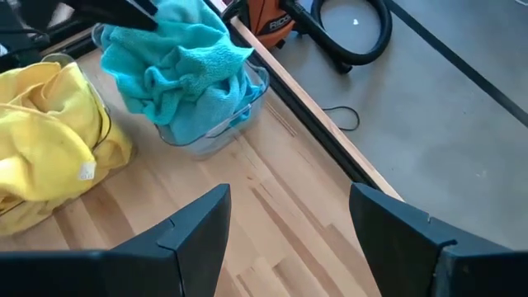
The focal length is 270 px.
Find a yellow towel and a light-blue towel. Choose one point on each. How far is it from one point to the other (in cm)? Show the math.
Yellow towel: pixel (64, 144), depth ≈ 33.6 cm
Light-blue towel: pixel (175, 66), depth ≈ 38.0 cm
Gap across the image ≈ 16.9 cm
Depth gap = 38.0 - 33.6 = 4.4 cm
Straight-line distance = √(gap across the image² + depth gap²) = √(16.9² + 4.4²) = 17.5 cm
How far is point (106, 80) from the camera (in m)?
0.492
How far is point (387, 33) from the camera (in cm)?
154.9
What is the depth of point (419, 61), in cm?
156.0
